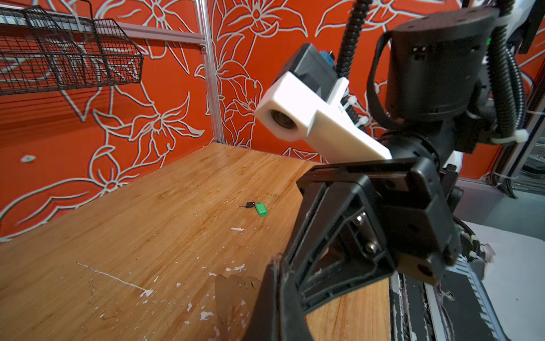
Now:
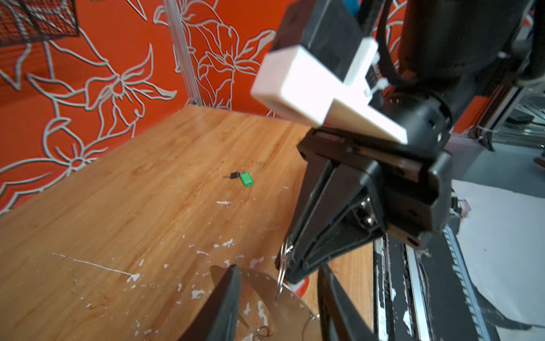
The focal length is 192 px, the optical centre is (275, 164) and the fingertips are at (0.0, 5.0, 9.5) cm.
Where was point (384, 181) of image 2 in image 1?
[377, 195]
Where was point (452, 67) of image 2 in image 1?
[428, 112]
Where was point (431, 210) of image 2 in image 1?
[426, 214]
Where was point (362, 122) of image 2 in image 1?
[348, 139]
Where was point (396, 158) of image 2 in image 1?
[385, 173]
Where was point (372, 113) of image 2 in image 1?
[355, 130]
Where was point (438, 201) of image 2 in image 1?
[433, 205]
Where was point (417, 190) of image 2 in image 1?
[410, 200]
